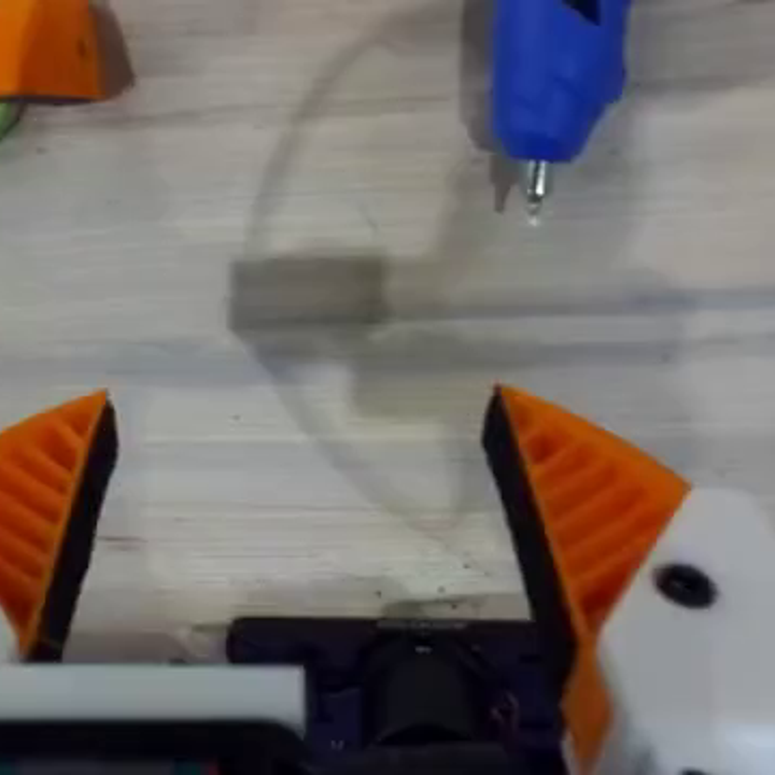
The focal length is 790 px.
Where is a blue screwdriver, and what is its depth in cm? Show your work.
Pixel: (552, 78)
Edge pixels: (487, 108), (605, 111)
Span in the image = √((605 - 487)² + (111 - 108)²) = 118 px
Physical span ≈ 4.1 cm
Distance from the camera = focal length · physical span / span in the image = 790 · 4.1 / 118 = 27.4 cm
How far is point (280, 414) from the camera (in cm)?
37.2
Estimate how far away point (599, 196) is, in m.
0.325
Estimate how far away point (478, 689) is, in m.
0.371
